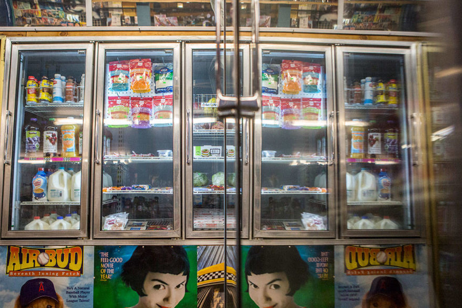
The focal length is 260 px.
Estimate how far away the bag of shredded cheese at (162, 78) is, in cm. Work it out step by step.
Endpoints: (163, 63), (163, 93)
Physical span ~ 23.8 cm
Span in the image = 93 - 63 = 30 px
Distance = focal length * physical span / span in the image = 260 * 23.8 / 30 = 206.3 cm
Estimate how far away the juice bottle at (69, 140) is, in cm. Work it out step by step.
Endpoints: (69, 124), (69, 157)
Physical span ~ 25.4 cm
Span in the image = 157 - 124 = 33 px
Distance = focal length * physical span / span in the image = 260 * 25.4 / 33 = 200.1 cm
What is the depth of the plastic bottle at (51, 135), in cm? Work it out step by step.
Endpoints: (51, 117), (49, 156)
Physical span ~ 30.8 cm
Span in the image = sqrt((51 - 49)**2 + (156 - 117)**2) = 39 px
Distance = focal length * physical span / span in the image = 260 * 30.8 / 39 = 205.3 cm
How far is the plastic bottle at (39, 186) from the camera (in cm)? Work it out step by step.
Endpoints: (39, 167), (39, 201)
Physical span ~ 26.2 cm
Span in the image = 201 - 167 = 34 px
Distance = focal length * physical span / span in the image = 260 * 26.2 / 34 = 200.4 cm
